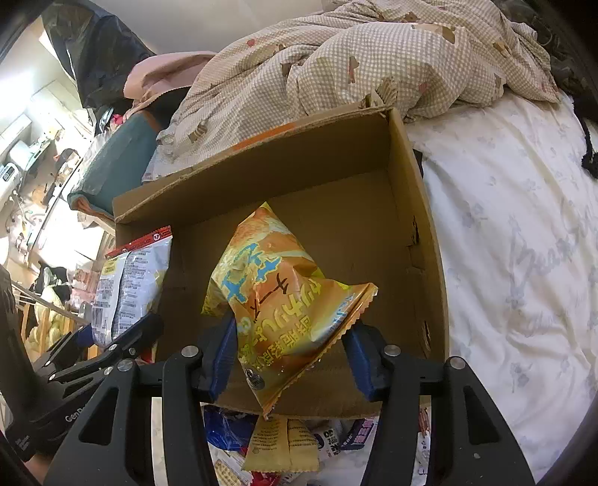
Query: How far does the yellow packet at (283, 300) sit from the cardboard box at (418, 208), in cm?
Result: approximately 9.1 cm
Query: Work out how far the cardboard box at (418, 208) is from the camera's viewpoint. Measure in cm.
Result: approximately 11.7 cm
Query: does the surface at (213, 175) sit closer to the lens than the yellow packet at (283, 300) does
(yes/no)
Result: no
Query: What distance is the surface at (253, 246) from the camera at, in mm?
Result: approximately 119 mm
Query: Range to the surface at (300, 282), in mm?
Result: approximately 98 mm
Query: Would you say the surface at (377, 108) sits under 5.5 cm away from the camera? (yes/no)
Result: no
